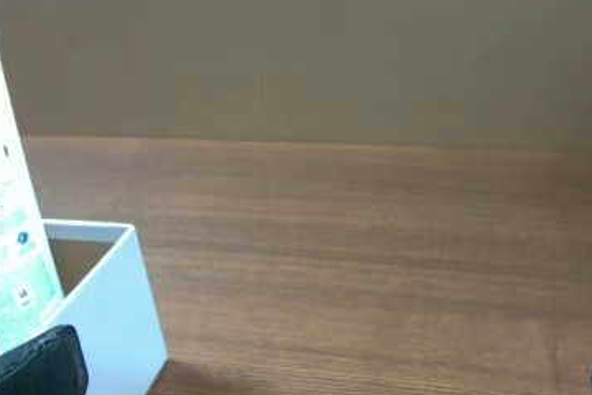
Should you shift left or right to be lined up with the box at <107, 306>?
left

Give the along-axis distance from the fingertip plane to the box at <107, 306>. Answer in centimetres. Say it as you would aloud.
fourteen centimetres

